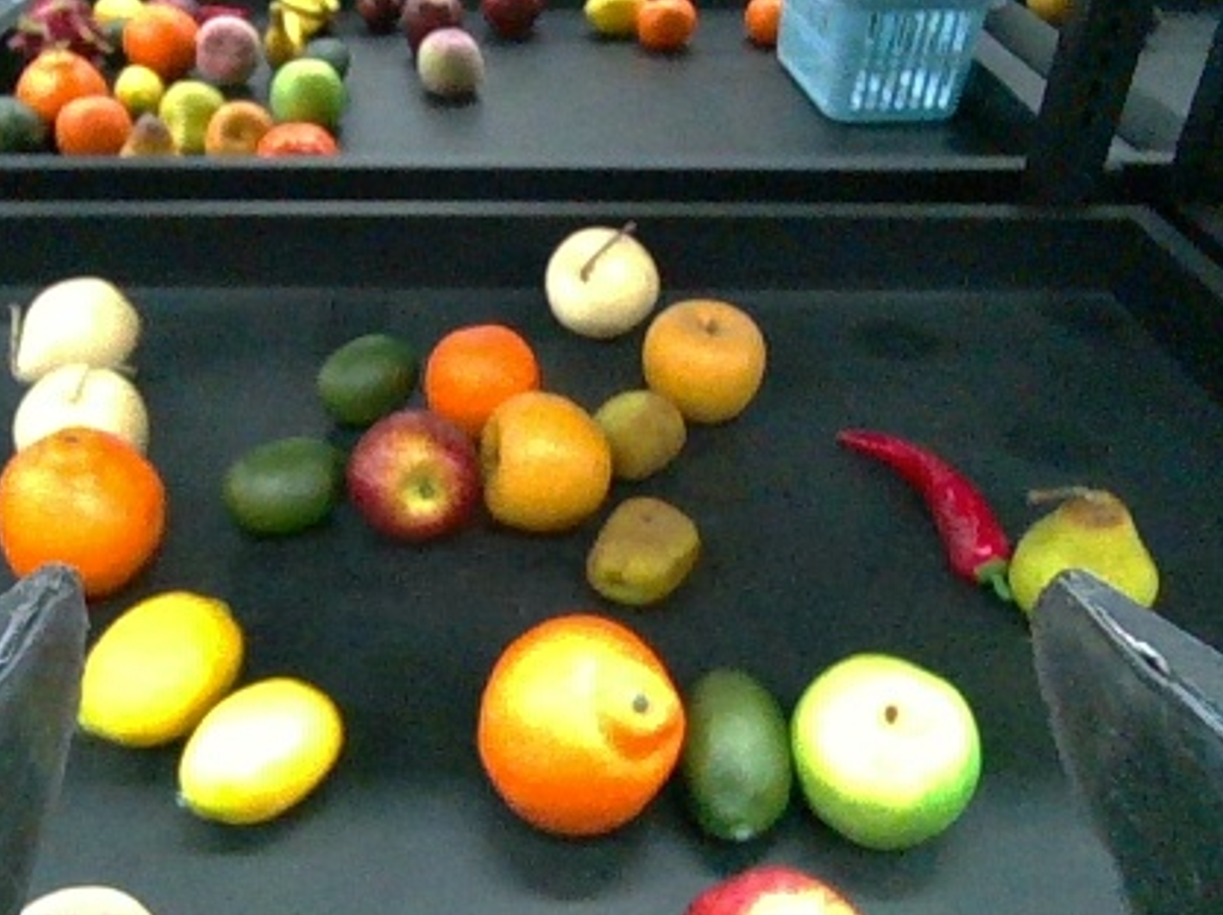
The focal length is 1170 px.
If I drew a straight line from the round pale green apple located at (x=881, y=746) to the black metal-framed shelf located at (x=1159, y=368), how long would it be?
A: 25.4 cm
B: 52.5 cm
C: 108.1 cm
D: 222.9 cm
B

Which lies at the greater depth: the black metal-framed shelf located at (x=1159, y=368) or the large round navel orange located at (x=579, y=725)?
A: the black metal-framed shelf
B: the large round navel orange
A

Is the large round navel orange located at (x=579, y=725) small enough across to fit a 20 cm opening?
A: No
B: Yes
B

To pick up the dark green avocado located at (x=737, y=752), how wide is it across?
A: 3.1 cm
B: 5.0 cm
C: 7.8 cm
B

